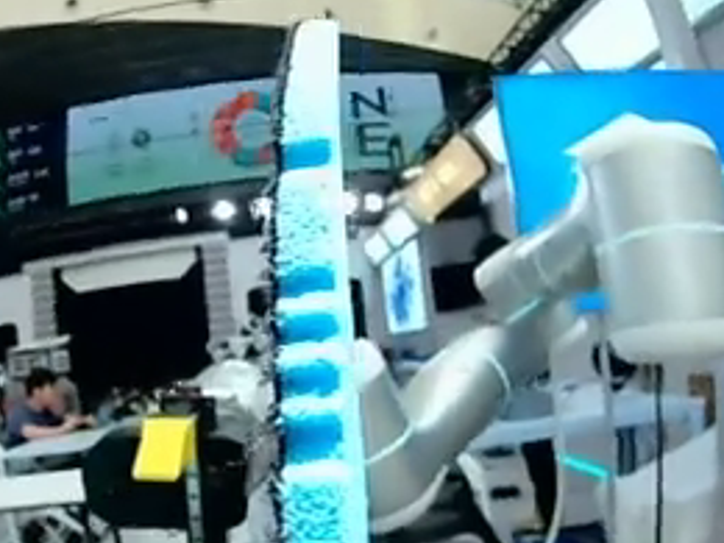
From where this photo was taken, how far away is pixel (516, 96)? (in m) approximately 1.47 meters
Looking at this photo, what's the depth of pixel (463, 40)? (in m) approximately 6.31 meters
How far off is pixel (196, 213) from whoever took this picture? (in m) approximately 6.32 meters
